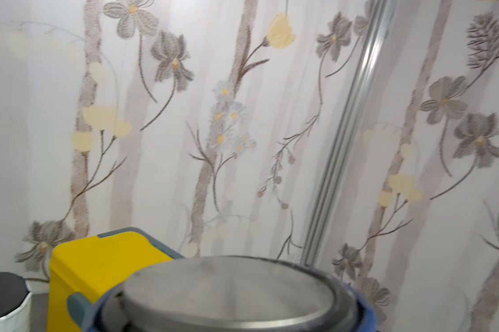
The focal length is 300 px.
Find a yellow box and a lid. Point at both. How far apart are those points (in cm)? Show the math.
Yellow box: at (94, 262), depth: about 40.2 cm
Lid: at (218, 312), depth: about 6.4 cm
Gap across the image: about 19.9 cm
Depth gap = 40.2 - 6.4 = 33.8 cm
Distance = sqrt(gap across the image^2 + depth gap^2) = sqrt(19.9^2 + 33.8^2) = 39.2 cm
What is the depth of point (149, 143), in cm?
61.1
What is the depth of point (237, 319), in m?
0.06
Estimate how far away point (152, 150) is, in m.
0.62
